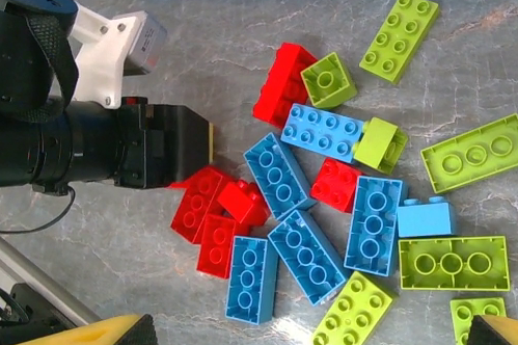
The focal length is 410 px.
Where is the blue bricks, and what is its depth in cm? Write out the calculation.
Location: (373, 226)
Opposite edges: (369, 272), (380, 178)
Apparent span = √((380 − 369)² + (272 − 178)²) = 95 px
True span ≈ 6.5 cm
Distance = focal length × true span / apparent span = 410 × 6.5 / 95 = 28.1 cm
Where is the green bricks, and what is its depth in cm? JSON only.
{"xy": [478, 150], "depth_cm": 26.5}
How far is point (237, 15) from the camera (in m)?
0.387
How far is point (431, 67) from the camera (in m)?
0.295
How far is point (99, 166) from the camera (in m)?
0.275
